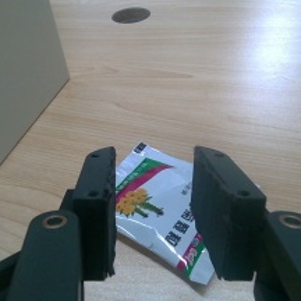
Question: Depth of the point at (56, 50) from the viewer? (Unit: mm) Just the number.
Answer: 264

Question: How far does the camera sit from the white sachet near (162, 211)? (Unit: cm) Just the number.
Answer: 17.0

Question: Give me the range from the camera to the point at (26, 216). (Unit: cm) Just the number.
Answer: 18.2

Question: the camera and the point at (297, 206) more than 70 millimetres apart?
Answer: yes

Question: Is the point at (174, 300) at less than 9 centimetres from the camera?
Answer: no

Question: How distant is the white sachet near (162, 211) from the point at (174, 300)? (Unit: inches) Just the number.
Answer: 1.8

